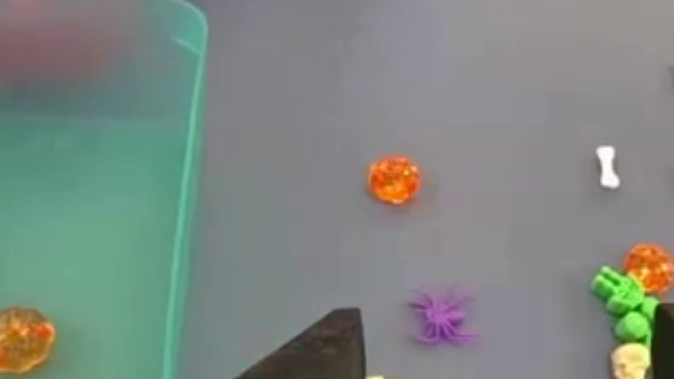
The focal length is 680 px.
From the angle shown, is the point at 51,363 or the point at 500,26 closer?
the point at 51,363

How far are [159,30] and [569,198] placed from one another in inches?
7.89

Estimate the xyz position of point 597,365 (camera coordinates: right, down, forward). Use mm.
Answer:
(110, 74, 274)

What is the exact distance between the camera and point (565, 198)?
328 millimetres

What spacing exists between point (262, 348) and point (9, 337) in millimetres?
86

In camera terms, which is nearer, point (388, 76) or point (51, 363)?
point (51, 363)

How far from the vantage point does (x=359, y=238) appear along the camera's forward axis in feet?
0.993

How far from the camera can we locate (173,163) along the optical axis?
31.8 cm

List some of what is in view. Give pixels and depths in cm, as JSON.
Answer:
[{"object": "orange pumpkin", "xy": [397, 182], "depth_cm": 31.7}]

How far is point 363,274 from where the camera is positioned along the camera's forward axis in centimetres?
29.2

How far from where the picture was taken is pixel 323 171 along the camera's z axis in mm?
325

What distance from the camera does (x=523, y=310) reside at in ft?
0.943

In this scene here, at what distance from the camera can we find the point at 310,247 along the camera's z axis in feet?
0.979

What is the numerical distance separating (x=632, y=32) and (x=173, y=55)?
0.922ft

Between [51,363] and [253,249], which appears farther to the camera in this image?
[253,249]

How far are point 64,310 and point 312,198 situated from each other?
0.109 m

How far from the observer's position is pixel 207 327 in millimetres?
273

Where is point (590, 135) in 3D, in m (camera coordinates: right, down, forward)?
(0.137, -0.029, 0.356)
